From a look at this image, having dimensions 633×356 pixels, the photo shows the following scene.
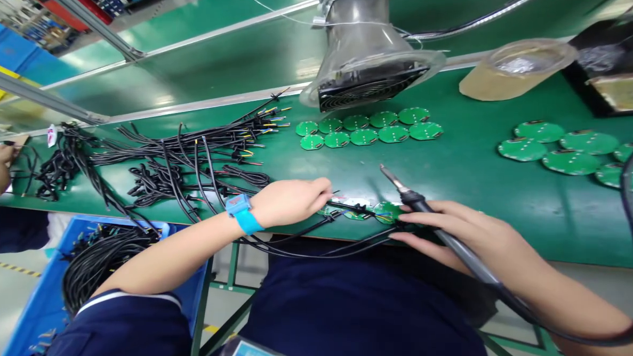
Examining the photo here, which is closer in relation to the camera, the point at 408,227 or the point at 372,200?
the point at 408,227

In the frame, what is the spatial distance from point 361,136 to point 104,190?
0.64m

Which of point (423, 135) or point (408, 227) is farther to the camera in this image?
point (423, 135)

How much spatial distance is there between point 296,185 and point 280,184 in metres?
0.02

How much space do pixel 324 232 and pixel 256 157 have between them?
0.22 meters

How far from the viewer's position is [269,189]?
206 millimetres

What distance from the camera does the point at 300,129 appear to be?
344 mm

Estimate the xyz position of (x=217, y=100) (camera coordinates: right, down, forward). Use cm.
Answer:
(-26.2, -27.6, 39.8)

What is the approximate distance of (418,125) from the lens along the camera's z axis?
334 millimetres

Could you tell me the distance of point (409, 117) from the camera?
339 mm

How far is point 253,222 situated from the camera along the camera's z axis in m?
0.17

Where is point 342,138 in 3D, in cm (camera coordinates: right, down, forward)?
(4.4, -9.7, 33.3)

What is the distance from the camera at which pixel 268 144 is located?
339 millimetres

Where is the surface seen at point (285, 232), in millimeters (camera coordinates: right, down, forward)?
(-54, 123, 284)

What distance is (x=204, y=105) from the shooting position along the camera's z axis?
0.40 m

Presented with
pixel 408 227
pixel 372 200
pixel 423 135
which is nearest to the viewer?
pixel 408 227

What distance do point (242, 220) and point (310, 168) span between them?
0.602 feet

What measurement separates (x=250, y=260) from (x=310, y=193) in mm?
1076

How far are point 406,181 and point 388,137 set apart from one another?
0.337 ft

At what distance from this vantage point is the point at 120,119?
16.71 inches

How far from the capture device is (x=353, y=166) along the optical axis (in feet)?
1.03

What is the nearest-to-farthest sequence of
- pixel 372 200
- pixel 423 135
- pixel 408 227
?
pixel 408 227, pixel 372 200, pixel 423 135
